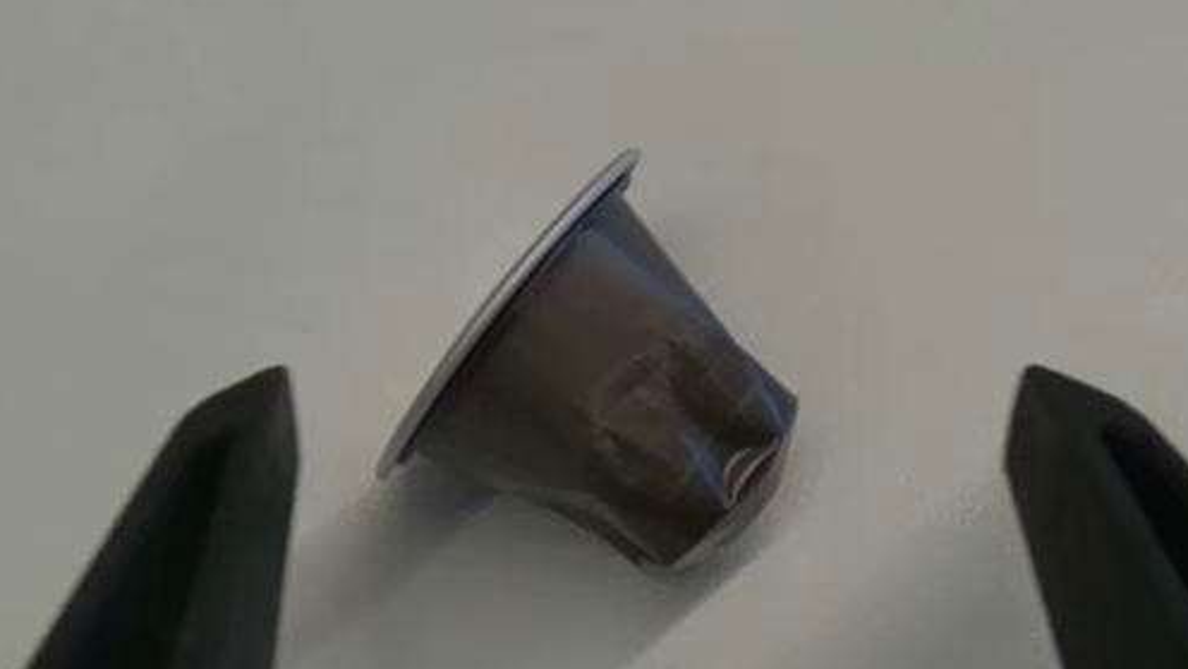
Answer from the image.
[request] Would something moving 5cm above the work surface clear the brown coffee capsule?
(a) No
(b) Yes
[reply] (b)
